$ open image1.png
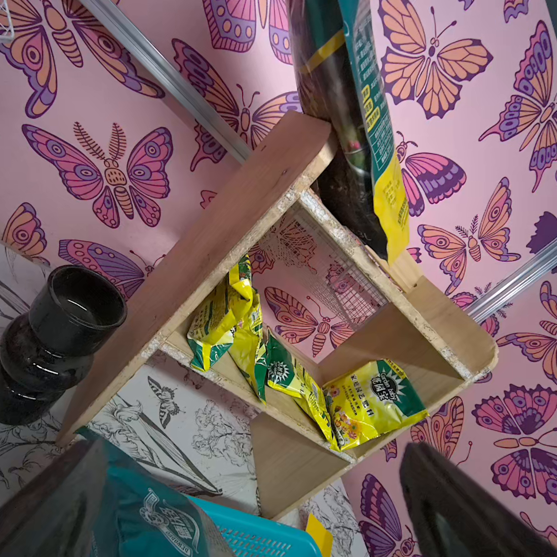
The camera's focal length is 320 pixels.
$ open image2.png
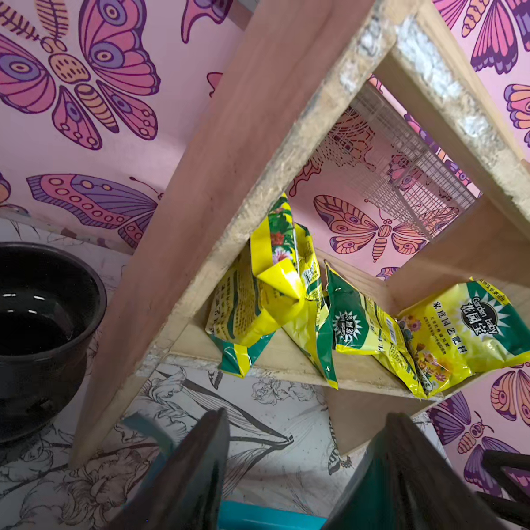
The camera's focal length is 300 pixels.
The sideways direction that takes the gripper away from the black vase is right.
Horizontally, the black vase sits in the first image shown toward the left.
